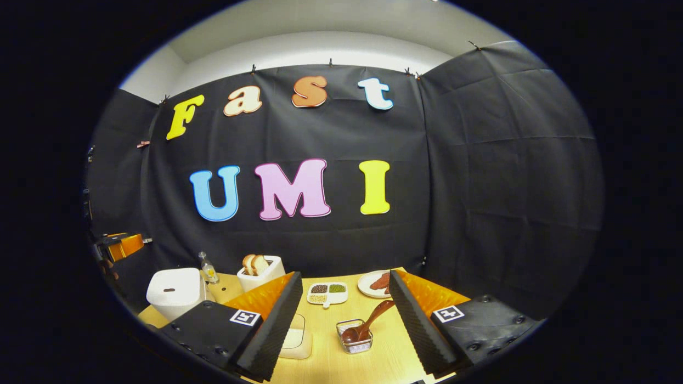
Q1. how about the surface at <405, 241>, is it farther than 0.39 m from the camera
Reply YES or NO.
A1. YES

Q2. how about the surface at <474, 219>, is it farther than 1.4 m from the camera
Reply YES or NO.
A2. NO

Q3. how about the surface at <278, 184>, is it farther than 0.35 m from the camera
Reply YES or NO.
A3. YES

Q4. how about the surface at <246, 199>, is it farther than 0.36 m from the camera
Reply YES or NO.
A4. YES

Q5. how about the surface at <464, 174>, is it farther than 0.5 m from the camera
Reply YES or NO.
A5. YES

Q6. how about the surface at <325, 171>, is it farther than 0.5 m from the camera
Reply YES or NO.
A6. YES

